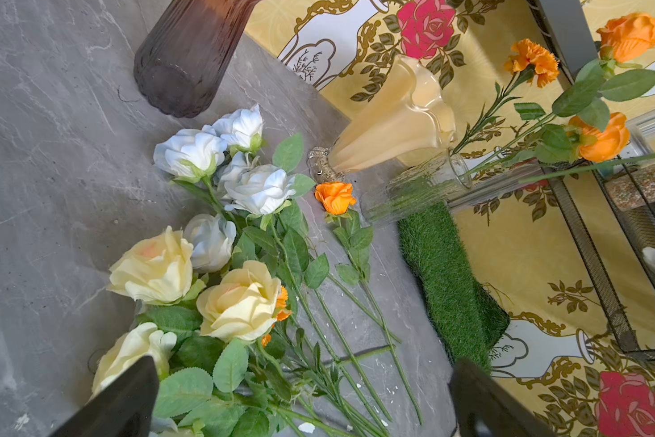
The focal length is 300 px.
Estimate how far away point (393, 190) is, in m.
0.58
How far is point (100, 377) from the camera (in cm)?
22.6
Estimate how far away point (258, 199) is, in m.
0.36
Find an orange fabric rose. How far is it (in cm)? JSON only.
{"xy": [632, 34], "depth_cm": 41.5}
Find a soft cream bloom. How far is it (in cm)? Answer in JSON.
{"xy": [152, 272], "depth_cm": 24.2}
